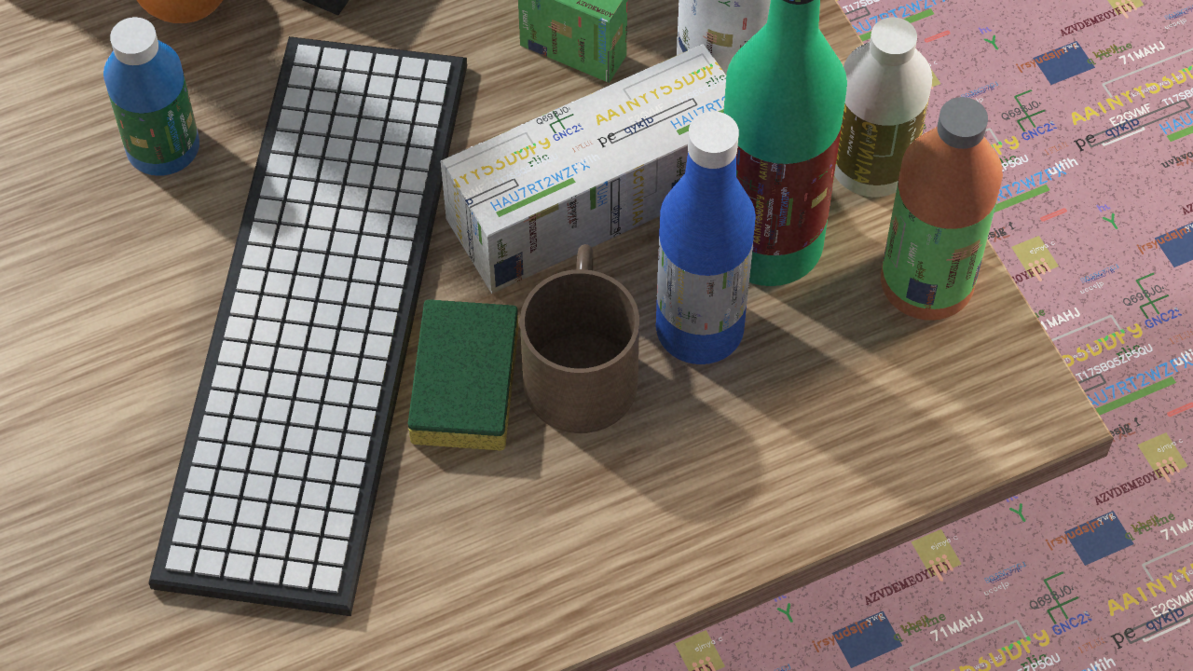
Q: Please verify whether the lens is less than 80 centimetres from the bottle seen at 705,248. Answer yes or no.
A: no
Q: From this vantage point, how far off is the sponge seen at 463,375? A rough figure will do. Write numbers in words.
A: one hundred sixty-three centimetres
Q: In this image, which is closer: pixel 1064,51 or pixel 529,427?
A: pixel 529,427
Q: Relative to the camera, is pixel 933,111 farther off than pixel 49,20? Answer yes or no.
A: yes
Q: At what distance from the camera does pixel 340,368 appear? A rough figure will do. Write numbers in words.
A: one hundred sixty-five centimetres
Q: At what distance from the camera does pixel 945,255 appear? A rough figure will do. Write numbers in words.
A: one hundred sixty-one centimetres
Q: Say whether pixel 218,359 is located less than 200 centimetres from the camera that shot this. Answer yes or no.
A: yes
